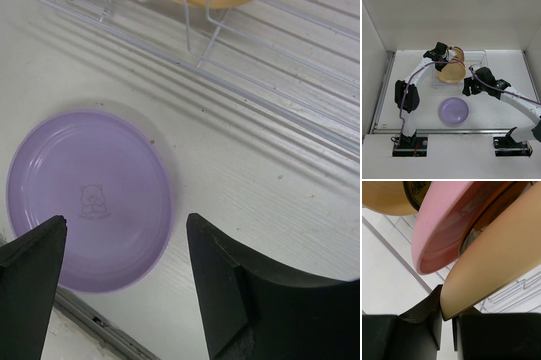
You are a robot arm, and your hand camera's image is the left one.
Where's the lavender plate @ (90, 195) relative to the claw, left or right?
left
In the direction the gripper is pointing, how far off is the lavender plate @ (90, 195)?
120 millimetres
